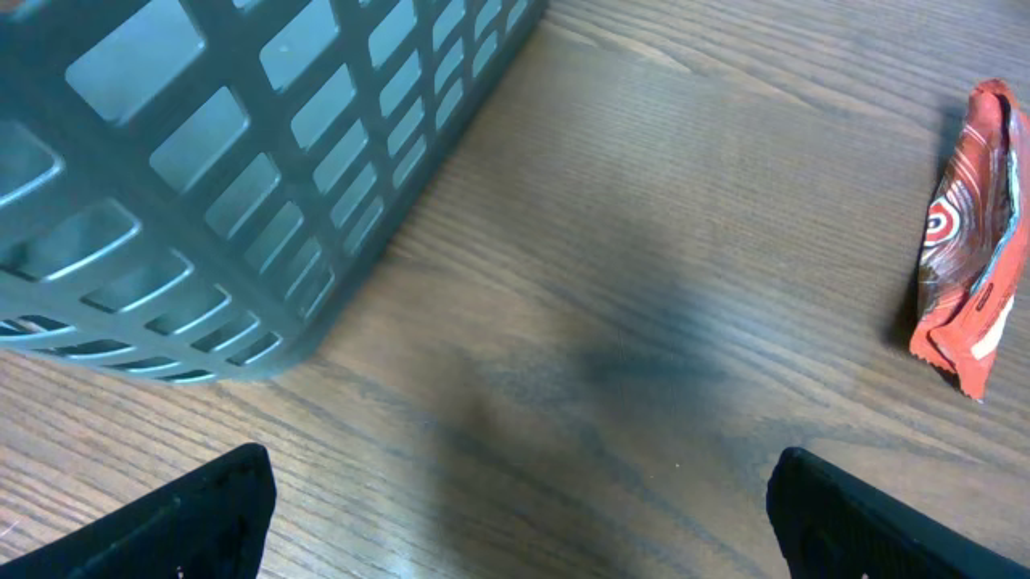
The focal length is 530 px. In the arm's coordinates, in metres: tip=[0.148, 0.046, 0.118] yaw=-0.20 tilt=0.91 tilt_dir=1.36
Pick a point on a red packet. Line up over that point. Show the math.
Red packet: at (977, 225)
Spot straight below the gripper: (508, 514)
Offset right in the picture ≈ 0.216 m
Offset up in the picture ≈ 0.122 m
Picture right, in the arm's axes = (cos(yaw), sin(yaw)) = (cos(-0.20), sin(-0.20)) = (0.980, -0.199)
Picture up, in the arm's axes = (-sin(yaw), cos(yaw)) = (0.199, 0.980)
Move = offset right × picture right + offset up × picture up = 0.216 × (0.980, -0.199) + 0.122 × (0.199, 0.980) = (0.236, 0.077) m
Target = tip + move = (0.148, 0.046) + (0.236, 0.077) = (0.384, 0.123) m
Length of the move = √(0.236² + 0.077²) = 0.248 m
Lined up already (within 0.02 m)? 0.248 ≥ 0.02, so no
